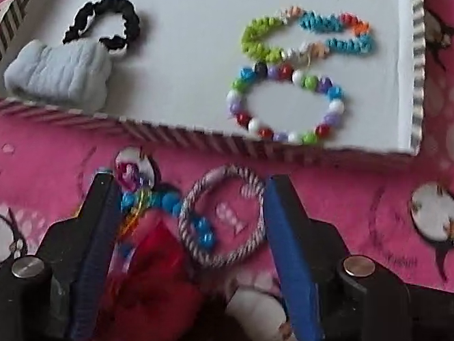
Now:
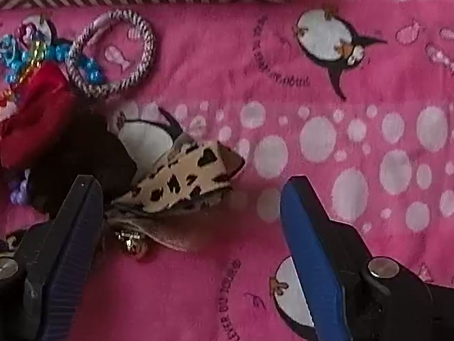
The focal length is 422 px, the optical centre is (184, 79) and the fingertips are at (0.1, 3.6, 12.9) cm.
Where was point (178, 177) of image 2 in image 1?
out of view
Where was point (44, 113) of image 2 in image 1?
[167, 302]
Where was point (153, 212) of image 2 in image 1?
out of view
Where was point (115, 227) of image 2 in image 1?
out of view
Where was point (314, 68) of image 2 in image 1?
[423, 248]
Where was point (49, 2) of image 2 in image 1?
[152, 139]
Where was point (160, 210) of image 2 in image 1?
out of view
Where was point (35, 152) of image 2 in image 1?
out of view
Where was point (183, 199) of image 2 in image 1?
out of view
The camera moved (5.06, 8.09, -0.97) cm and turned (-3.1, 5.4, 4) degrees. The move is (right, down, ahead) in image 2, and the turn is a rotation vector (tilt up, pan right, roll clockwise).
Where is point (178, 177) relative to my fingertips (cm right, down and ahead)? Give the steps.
In image 1: out of view, so can't triangulate
Depth by eye ~ 17.7 cm
Right of the camera = (x - centre x) * depth / focal length = (178 - 184) * 17.7 / 422 = -0.3 cm
Down from the camera = (y - centre y) * depth / focal length = (177 - 79) * 17.7 / 422 = 4.1 cm
From the fingertips = (right, down, depth) - fingertips = (-0.3, 4.1, 17.7) - (0.1, 3.6, 12.9) = (-0.4, 0.5, 4.8) cm
Would closing now pinch that exact spot? no
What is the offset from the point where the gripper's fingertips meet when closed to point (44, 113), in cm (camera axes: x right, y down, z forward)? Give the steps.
In image 1: (167, 302)
Lens distortion: too large to triangulate
Depth by eye ~ 19.2 cm
Right of the camera ~ -6.7 cm
Down from the camera ~ 1.6 cm
From the fingertips = (right, down, depth) - fingertips = (-6.7, 1.6, 19.2) - (0.1, 3.6, 12.9) = (-6.8, -2.0, 6.3) cm
Would closing now pinch that exact spot? no
